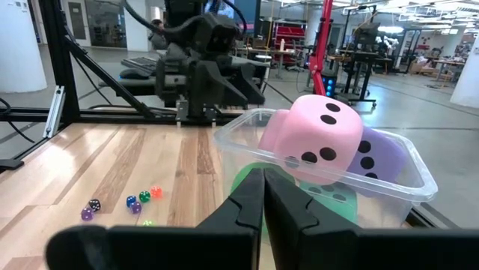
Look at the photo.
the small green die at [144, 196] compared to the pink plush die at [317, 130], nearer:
the pink plush die
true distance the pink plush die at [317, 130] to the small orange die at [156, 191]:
31.1 cm
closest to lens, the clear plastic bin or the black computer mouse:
the clear plastic bin
